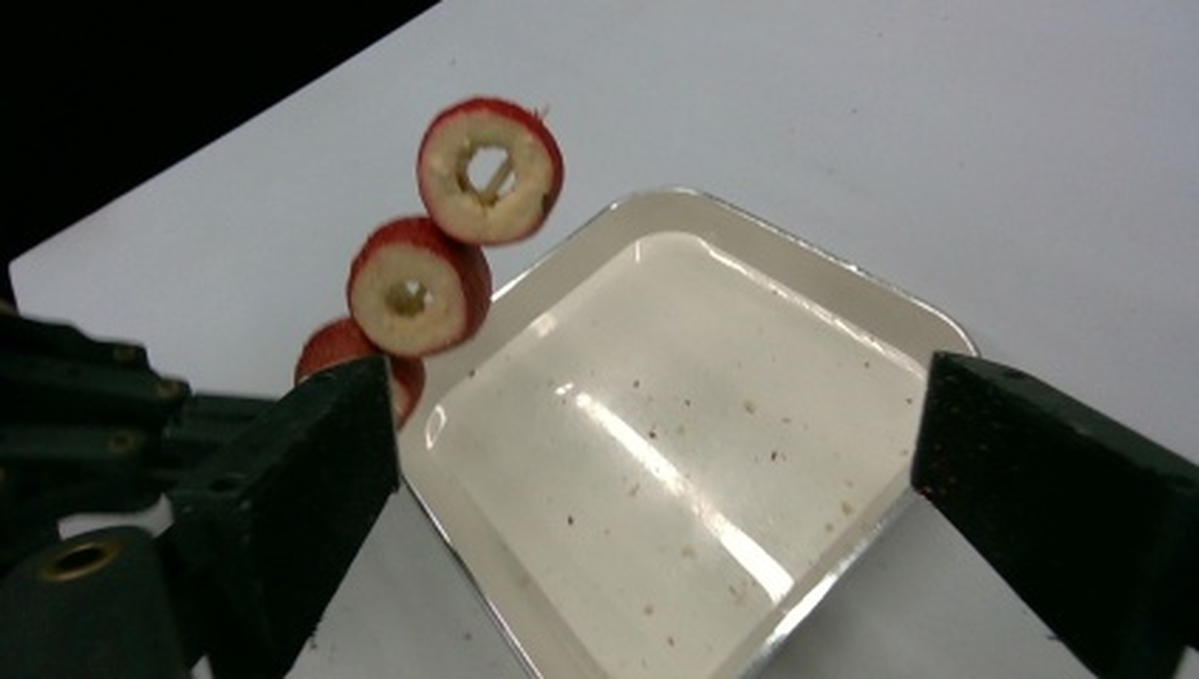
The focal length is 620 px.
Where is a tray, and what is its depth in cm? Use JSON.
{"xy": [660, 434], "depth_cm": 19.7}
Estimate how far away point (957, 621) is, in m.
0.148
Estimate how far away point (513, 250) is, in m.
0.279
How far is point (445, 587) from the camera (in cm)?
19.0
